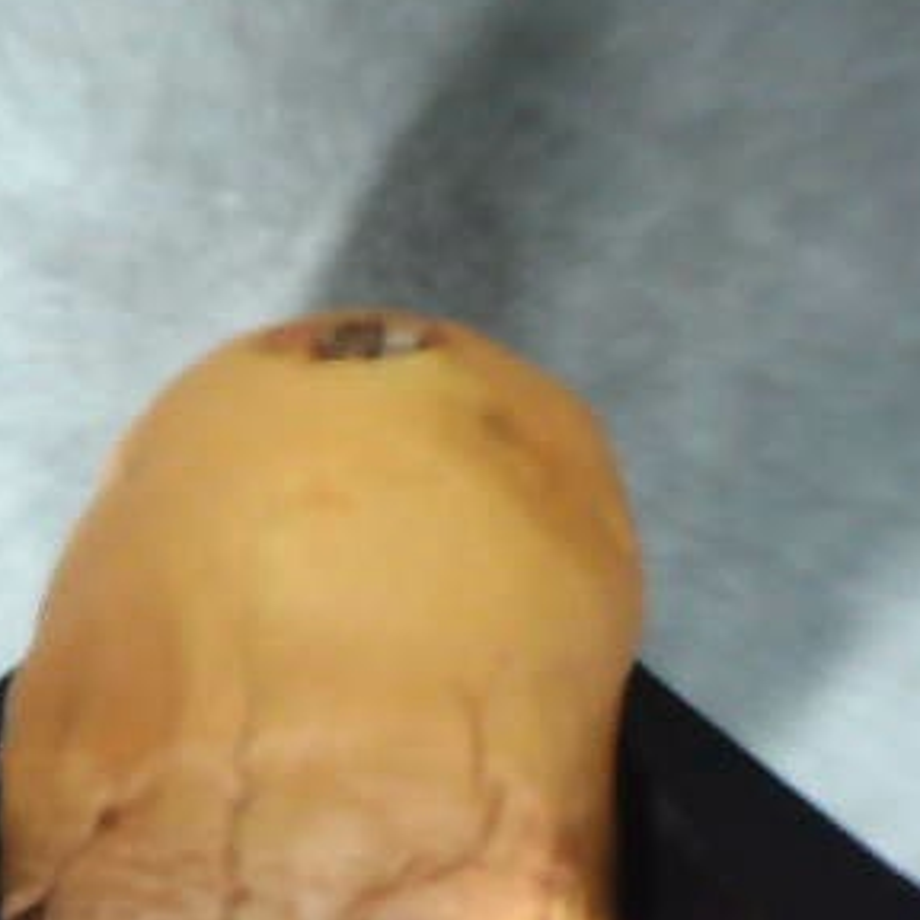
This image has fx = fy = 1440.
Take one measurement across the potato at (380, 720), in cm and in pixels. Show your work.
Actual span ≈ 4.1 cm
Endpoints: (4, 720), (618, 720)
Span in the image = 618 − 4 = 614 px
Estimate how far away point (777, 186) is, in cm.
13.8
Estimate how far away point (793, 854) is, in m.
0.087
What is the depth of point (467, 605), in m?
0.089
